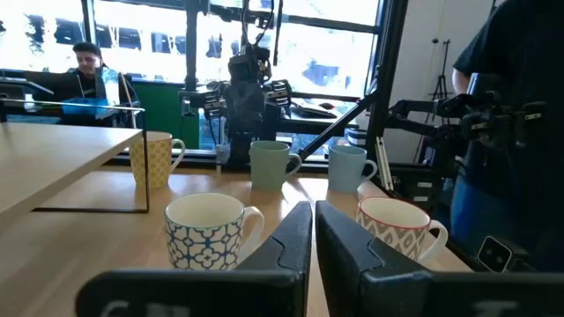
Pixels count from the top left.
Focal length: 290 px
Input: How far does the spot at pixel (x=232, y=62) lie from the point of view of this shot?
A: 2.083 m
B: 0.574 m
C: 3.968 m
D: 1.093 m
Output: B: 0.574 m
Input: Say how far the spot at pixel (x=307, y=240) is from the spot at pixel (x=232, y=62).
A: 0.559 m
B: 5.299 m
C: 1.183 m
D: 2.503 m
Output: A: 0.559 m
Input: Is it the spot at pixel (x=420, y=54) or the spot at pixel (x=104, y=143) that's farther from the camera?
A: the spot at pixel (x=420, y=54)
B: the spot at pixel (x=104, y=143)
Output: A: the spot at pixel (x=420, y=54)
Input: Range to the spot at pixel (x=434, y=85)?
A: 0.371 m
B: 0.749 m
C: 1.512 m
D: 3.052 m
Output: D: 3.052 m
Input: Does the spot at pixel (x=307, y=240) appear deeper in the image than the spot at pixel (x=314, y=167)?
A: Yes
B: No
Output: B: No
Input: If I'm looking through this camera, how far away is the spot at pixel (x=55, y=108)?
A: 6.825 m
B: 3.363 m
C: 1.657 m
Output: C: 1.657 m
